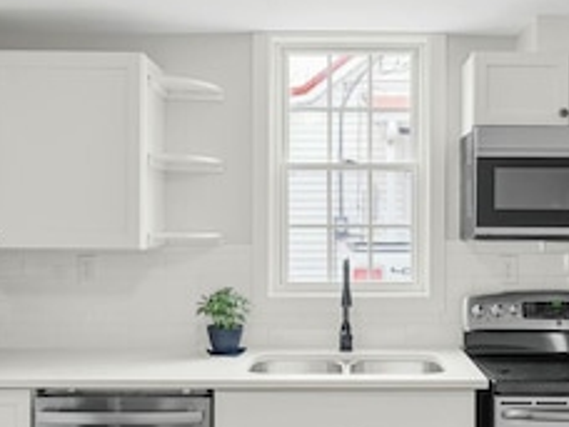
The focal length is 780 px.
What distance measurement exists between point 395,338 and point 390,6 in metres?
1.40

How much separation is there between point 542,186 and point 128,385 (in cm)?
172

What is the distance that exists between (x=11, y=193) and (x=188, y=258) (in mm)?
773

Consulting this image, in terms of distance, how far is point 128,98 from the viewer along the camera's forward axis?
3164mm

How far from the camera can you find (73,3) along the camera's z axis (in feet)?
10.2

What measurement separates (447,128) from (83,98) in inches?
60.3

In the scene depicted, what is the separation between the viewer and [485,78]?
10.1 feet

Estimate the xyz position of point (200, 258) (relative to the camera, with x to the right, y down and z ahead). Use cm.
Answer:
(-36, 21, 350)

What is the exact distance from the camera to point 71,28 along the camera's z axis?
11.4 feet

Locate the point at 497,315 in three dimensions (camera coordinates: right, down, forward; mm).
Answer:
(918, 440, 3263)

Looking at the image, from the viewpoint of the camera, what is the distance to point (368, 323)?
3.42m

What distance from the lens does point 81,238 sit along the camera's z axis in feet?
10.4

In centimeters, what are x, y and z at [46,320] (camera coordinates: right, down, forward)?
(-103, 48, 351)

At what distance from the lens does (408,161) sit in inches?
138

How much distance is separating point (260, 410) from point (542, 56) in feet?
5.72

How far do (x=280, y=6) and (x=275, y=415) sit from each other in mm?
1539

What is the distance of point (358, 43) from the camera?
3481 millimetres

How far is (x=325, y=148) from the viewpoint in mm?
3564
